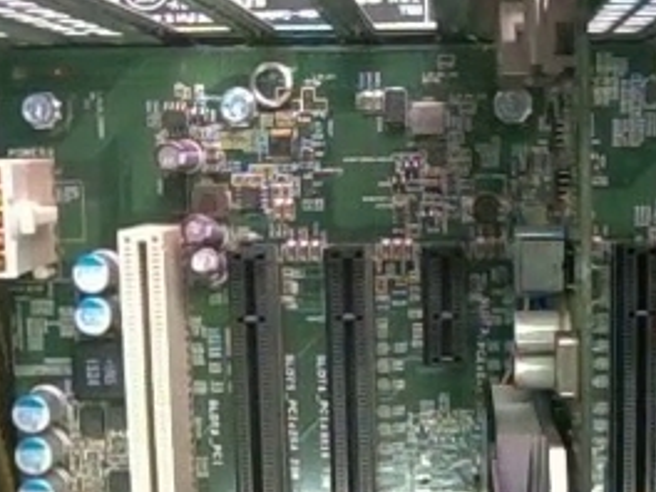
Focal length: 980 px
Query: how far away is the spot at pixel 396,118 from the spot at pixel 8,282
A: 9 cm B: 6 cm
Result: A
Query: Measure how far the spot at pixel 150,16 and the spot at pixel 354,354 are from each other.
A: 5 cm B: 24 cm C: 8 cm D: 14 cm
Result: C
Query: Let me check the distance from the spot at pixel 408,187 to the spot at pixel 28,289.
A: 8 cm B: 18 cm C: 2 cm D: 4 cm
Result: A
